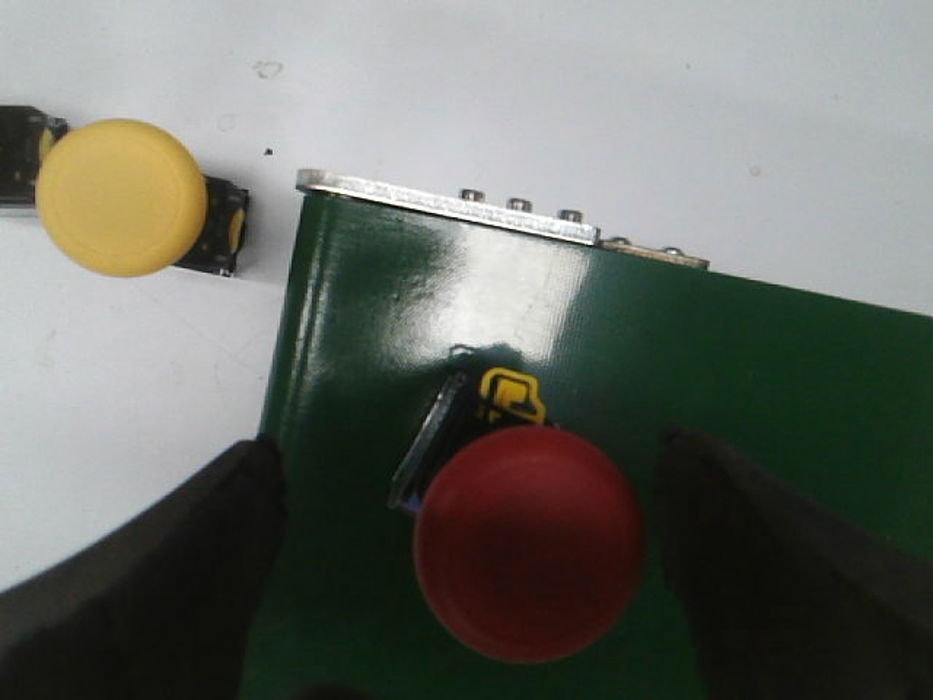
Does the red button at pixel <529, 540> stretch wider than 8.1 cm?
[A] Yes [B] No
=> B
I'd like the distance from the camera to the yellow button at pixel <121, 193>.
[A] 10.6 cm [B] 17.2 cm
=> B
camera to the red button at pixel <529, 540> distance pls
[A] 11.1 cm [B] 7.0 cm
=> A
